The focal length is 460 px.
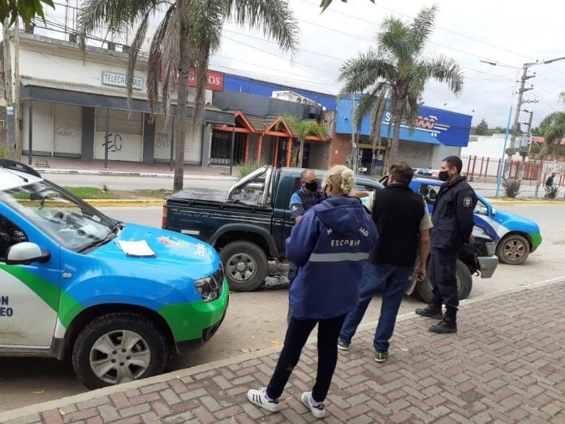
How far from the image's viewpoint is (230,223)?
5.98 m

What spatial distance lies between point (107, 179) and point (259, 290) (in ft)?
50.4

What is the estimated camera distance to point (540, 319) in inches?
209

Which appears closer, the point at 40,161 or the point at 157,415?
the point at 157,415

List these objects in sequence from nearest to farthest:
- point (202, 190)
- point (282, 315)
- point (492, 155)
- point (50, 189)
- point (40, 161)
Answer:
point (50, 189), point (282, 315), point (202, 190), point (40, 161), point (492, 155)

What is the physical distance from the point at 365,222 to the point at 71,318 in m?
2.12

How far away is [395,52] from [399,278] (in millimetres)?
16579

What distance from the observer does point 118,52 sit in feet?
84.8

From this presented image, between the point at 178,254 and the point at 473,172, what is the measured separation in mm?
42228

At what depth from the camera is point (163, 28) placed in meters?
13.4

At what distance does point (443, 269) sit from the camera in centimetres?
469

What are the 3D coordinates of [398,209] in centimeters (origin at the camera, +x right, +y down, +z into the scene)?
(98, -2, 385)

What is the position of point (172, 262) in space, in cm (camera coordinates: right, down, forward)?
(-84, 39, 352)

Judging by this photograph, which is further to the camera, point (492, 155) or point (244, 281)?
point (492, 155)

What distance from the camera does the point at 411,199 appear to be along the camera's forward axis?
12.7 ft

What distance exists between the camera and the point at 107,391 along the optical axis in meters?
3.07

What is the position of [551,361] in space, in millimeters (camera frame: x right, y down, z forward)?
(2449, 1355, 4176)

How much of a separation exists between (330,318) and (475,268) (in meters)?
3.89

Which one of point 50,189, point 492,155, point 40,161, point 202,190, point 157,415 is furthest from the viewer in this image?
point 492,155

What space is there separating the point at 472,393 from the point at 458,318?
69.6 inches

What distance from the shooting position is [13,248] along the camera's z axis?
3.00 m

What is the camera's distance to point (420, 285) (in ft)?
20.1

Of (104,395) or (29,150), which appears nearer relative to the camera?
(104,395)
